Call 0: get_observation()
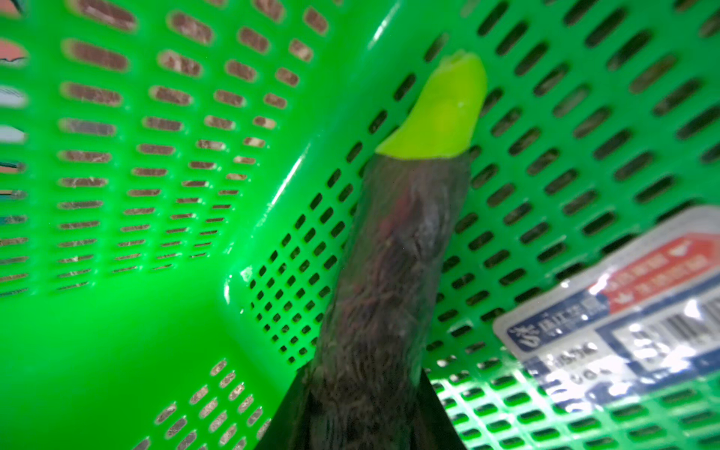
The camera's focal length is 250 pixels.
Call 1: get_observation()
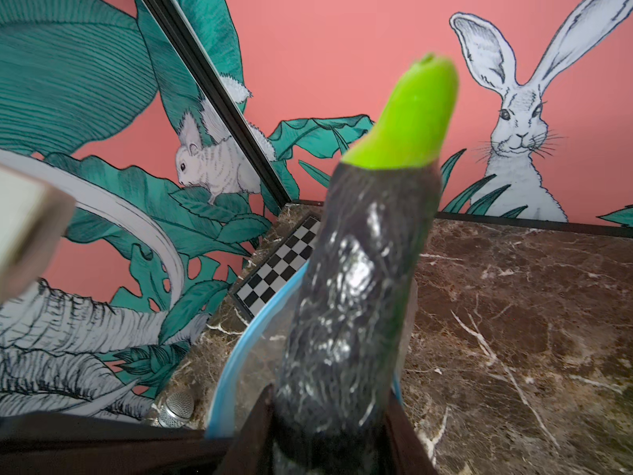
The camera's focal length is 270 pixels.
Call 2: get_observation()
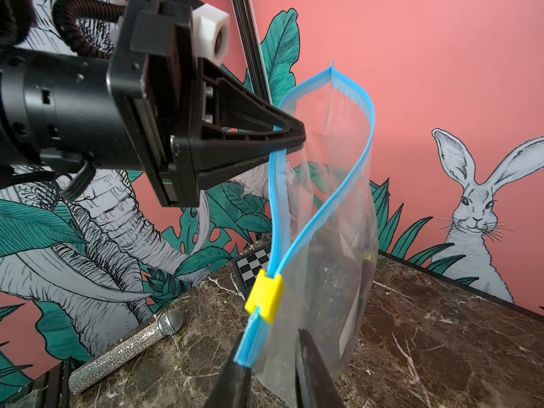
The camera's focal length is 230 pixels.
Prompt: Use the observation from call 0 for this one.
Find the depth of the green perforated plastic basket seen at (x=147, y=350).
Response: The depth is 106 mm.

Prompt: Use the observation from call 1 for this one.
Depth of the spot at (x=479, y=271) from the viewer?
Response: Depth: 410 mm.

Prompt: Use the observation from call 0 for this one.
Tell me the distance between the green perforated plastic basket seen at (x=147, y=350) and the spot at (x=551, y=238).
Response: Best guess: 153 mm.

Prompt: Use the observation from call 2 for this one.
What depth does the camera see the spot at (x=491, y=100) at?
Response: Looks like 354 mm.

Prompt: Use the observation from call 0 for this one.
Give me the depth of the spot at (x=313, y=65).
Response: Roughly 71 mm.

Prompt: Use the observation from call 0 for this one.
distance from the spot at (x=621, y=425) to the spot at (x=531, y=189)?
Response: 71 mm

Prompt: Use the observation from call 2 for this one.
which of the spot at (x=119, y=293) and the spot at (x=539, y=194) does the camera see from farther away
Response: The spot at (x=119, y=293) is farther.

